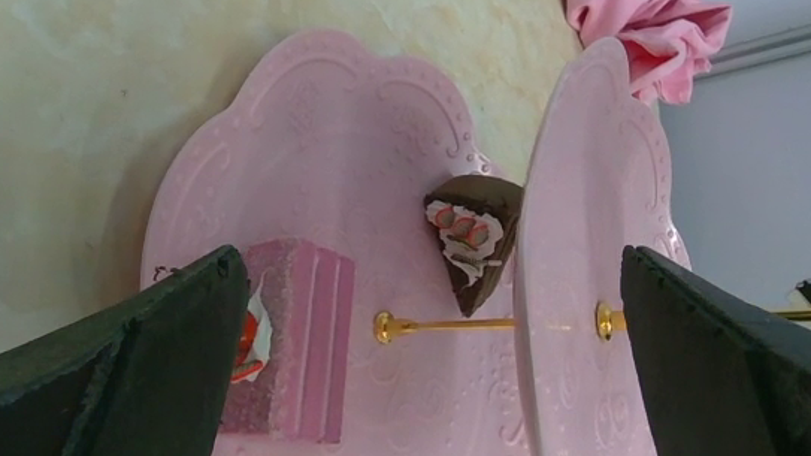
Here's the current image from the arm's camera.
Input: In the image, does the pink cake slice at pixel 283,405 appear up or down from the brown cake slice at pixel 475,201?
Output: down
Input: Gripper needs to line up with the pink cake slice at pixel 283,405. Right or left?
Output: left
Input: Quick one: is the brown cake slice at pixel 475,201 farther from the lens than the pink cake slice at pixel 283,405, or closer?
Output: farther
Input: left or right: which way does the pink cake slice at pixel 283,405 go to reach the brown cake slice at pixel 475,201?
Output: right
